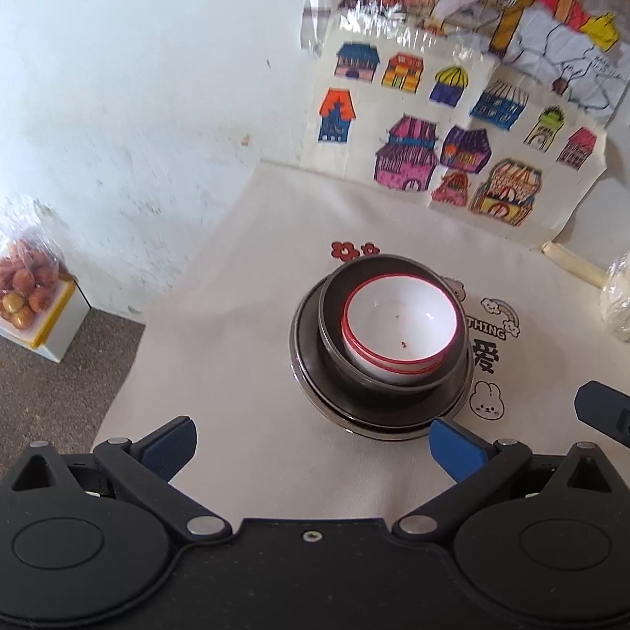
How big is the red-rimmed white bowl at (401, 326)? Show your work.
Real size ≈ 8.9 cm
Edge pixels: (348, 296), (445, 355)
Size in pixels = sqrt((445 - 348)^2 + (355 - 296)^2) = 114 px
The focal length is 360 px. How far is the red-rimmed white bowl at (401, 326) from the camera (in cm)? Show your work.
Distance = focal length * real size / size in pixels = 360 * 8.9 / 114 = 28.1 cm
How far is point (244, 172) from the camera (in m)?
0.50
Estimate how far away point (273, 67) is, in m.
0.35
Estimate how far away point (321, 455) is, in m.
0.28
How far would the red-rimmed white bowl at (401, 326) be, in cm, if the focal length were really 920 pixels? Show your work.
Distance = focal length * real size / size in pixels = 920 * 8.9 / 114 = 71.8 cm
